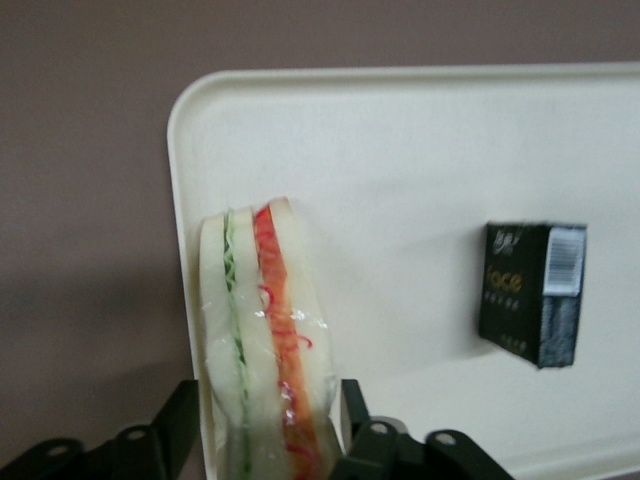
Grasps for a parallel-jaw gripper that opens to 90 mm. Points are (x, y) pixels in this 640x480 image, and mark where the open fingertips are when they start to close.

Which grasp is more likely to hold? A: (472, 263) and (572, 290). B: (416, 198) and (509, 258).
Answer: A

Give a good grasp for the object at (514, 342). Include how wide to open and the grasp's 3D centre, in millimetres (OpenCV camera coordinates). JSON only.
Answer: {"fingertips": [[507, 363], [539, 214]], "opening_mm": 88, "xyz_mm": [116, 25, 223]}

